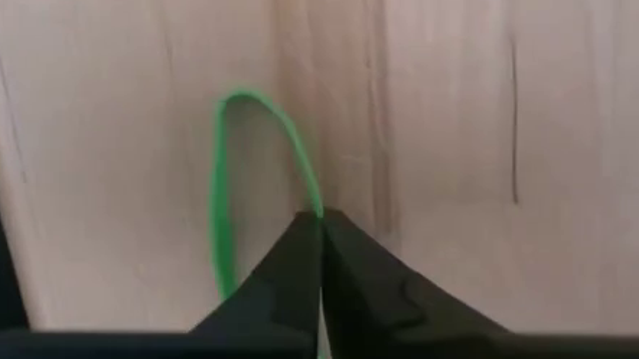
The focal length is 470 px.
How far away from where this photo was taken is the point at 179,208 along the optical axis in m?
0.100

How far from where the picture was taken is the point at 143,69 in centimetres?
9.0

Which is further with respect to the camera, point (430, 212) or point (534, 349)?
point (430, 212)

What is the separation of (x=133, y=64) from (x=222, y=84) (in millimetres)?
18

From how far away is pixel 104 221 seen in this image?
100 millimetres

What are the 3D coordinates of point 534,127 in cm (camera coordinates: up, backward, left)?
(1.1, -10.0, -4.4)

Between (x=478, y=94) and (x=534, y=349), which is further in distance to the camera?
(x=478, y=94)

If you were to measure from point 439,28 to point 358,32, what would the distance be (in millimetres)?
16

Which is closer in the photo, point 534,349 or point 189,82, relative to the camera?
point 534,349

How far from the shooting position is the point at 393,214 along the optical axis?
103mm

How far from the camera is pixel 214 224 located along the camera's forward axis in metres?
0.101

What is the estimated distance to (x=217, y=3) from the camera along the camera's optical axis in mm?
87

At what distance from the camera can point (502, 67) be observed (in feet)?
0.313

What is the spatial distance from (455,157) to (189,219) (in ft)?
0.191

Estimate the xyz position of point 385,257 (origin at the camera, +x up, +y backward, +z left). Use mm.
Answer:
(-13, -80, -11)

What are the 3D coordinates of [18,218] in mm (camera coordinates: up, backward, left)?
(-9, -99, 68)

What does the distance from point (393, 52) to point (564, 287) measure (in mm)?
66

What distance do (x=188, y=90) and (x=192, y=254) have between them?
3.7 cm

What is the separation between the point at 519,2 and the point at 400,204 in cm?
4.6

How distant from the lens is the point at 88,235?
101mm

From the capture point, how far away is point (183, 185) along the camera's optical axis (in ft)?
0.322
